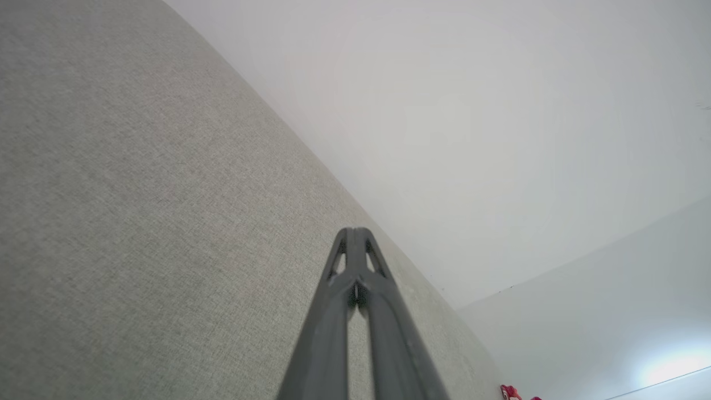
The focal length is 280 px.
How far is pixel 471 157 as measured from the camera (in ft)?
1.94

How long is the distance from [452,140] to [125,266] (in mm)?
556

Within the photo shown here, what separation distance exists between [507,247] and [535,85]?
39.6 centimetres

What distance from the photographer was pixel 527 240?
691mm

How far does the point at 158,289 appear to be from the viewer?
0.17 m

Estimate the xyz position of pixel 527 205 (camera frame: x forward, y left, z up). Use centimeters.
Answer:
(63.7, -39.2, -1.2)

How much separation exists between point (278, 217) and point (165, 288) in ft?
0.40

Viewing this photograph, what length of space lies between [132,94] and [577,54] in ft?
2.08

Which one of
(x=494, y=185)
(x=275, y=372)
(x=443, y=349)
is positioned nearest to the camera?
(x=275, y=372)

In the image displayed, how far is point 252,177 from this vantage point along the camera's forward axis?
0.28m

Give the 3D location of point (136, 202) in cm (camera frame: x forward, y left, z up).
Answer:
(17.9, 14.2, -0.2)

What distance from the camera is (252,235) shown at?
0.782ft

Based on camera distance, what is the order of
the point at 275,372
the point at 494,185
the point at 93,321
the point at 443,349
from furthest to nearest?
1. the point at 494,185
2. the point at 443,349
3. the point at 275,372
4. the point at 93,321

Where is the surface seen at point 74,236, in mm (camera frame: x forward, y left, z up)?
(145, 151, -20)

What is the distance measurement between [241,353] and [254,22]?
0.54m

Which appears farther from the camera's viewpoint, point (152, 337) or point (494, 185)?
point (494, 185)

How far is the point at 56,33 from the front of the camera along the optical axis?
20.0 centimetres

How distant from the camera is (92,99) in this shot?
194 millimetres

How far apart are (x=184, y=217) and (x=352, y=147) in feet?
1.45

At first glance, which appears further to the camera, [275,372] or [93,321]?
[275,372]

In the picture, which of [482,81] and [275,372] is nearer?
[275,372]

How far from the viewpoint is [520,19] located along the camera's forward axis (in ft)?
1.44

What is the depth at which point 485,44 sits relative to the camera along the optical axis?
1.534ft
